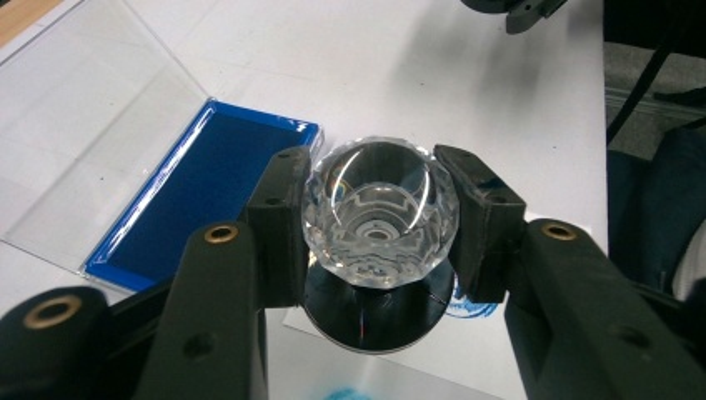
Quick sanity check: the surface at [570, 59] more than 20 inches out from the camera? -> No.
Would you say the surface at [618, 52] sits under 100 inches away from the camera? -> Yes.
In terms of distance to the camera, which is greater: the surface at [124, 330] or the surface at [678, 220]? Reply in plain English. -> The surface at [678, 220], it's more distant.
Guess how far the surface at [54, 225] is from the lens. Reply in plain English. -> 8.8 inches from the camera.
